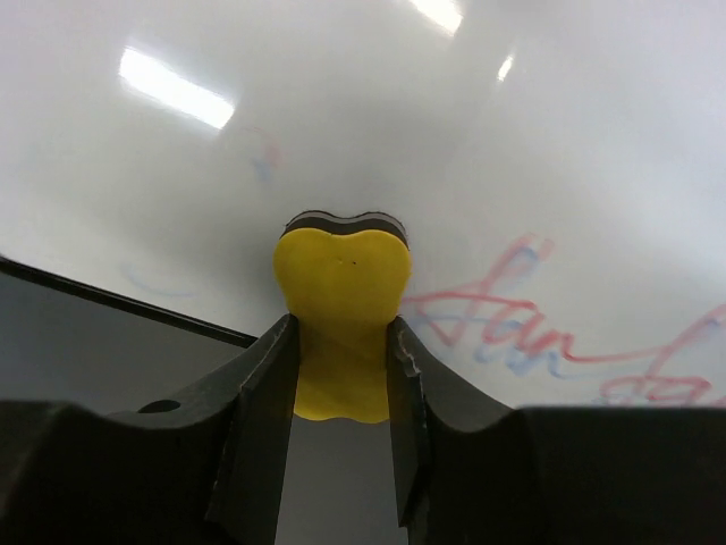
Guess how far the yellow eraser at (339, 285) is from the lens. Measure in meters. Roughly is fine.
The camera is 0.13 m from the yellow eraser at (339, 285).
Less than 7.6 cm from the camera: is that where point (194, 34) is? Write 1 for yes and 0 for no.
0
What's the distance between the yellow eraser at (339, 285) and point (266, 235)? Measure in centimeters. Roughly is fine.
I'd say 4 cm.
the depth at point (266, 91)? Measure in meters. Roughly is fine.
That's 0.13 m.
